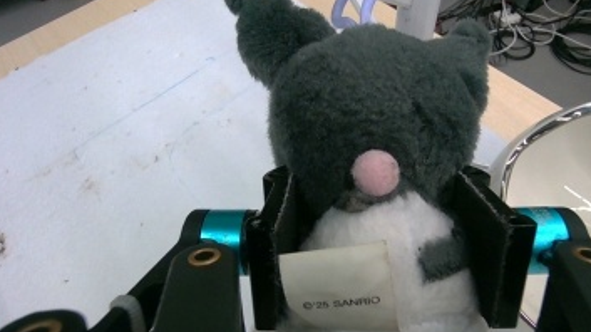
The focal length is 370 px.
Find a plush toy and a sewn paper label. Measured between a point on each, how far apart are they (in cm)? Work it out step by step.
Plush toy: at (380, 91), depth: about 7.9 cm
Sewn paper label: at (339, 287), depth: about 6.9 cm
Offset across the image: about 4.1 cm
Depth offset = 7.9 - 6.9 = 1.0 cm
Straight-line distance = sqrt(offset across the image^2 + depth offset^2) = sqrt(4.1^2 + 1.0^2) = 4.2 cm
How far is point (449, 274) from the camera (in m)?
0.078
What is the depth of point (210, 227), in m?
0.081
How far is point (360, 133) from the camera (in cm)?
7.9
